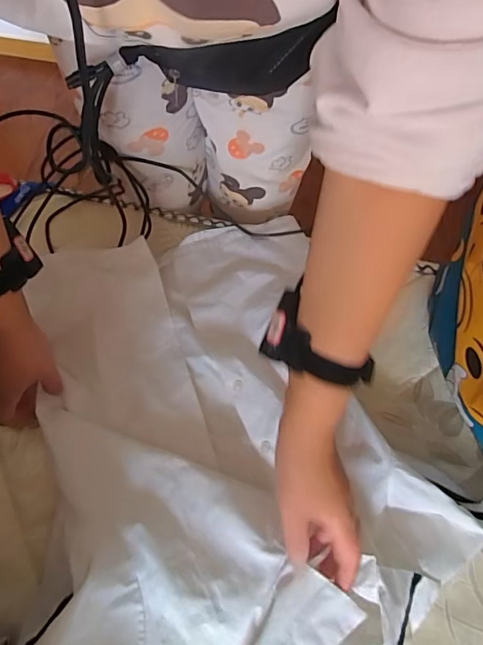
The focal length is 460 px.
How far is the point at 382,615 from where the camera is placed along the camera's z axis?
0.444 m

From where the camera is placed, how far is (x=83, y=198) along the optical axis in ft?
2.200

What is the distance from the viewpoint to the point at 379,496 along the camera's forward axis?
1.659ft

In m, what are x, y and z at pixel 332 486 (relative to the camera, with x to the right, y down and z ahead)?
(0.070, 0.124, 0.399)

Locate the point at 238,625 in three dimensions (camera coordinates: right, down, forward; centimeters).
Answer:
(-0.5, 24.9, 44.2)

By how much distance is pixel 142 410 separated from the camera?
0.553 m

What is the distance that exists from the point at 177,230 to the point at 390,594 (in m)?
0.473

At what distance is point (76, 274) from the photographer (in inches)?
23.18

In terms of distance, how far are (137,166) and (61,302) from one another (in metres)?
0.206

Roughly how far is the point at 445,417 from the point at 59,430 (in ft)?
1.436

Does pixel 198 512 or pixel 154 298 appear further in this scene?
pixel 154 298

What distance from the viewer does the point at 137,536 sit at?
1.548 feet

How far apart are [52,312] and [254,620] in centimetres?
38.1

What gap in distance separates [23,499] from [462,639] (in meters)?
0.444

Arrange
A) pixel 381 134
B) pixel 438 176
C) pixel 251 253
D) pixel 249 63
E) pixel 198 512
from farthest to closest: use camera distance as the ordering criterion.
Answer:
pixel 251 253
pixel 198 512
pixel 249 63
pixel 438 176
pixel 381 134

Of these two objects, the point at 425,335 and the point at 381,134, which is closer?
the point at 381,134

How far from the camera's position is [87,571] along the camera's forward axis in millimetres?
435

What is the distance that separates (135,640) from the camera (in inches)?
17.88

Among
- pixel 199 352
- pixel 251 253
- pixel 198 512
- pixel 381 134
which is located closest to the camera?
pixel 381 134

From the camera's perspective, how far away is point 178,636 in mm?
445

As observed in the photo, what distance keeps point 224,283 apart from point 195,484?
24.8 centimetres

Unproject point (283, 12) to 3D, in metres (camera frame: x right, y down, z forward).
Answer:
(0.025, -0.182, 0.245)

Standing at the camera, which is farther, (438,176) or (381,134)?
(438,176)
